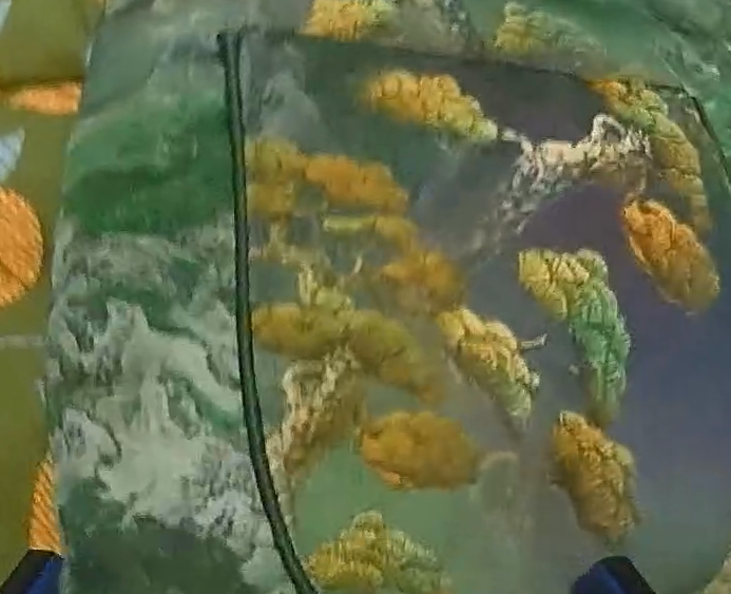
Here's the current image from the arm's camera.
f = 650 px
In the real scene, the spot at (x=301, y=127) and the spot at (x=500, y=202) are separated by 4.3 cm, point to point.
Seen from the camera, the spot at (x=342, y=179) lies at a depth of 12.2 cm.
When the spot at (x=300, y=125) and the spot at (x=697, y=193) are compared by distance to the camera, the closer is the spot at (x=300, y=125).
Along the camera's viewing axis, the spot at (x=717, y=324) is 13.6 cm out.
